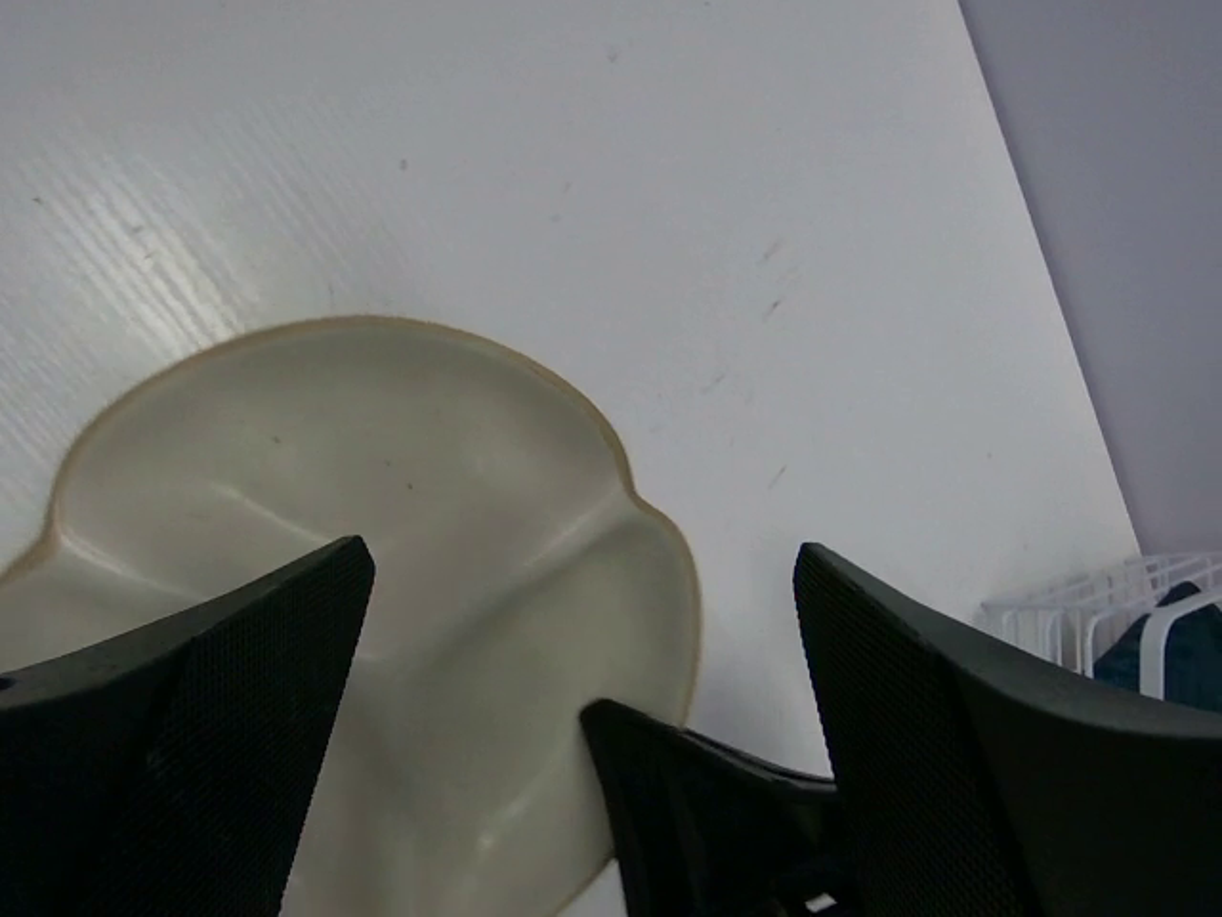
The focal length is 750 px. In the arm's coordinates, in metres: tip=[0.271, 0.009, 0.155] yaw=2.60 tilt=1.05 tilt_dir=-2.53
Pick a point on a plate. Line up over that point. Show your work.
Plate: pixel (537, 593)
Going straight down, the gripper lands at: (380, 523)
Gap right in the picture ≈ 0.059 m
Gap up in the picture ≈ -0.026 m
Picture right, in the arm's axes = (cos(yaw), sin(yaw)) = (cos(2.60), sin(2.60)) = (-0.857, 0.516)
Picture up, in the arm's axes = (-sin(yaw), cos(yaw)) = (-0.516, -0.857)
Move = gap right * picture right + gap up * picture up = 0.059 * (-0.857, 0.516) + (-0.026) * (-0.516, -0.857) = (-0.037, 0.053) m
Target = tip + move = (0.271, 0.009) + (-0.037, 0.053) = (0.234, 0.062) m
Length of the move = sqrt((-0.037)^2 + 0.053^2) = 0.065 m
Lined up already (within 0.02 m)? 0.065 >= 0.02, so no
